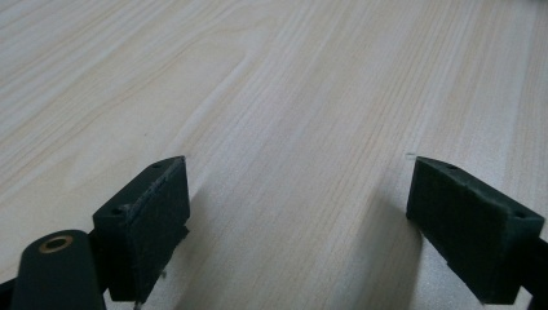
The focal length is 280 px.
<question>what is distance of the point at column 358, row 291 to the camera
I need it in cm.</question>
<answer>9 cm</answer>
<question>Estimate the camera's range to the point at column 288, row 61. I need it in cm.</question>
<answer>14 cm</answer>
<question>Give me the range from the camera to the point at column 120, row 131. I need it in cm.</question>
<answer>12 cm</answer>
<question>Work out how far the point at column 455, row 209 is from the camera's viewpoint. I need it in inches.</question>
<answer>3 in</answer>
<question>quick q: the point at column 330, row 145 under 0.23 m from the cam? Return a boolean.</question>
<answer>true</answer>
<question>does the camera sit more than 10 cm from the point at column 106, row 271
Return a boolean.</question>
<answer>false</answer>
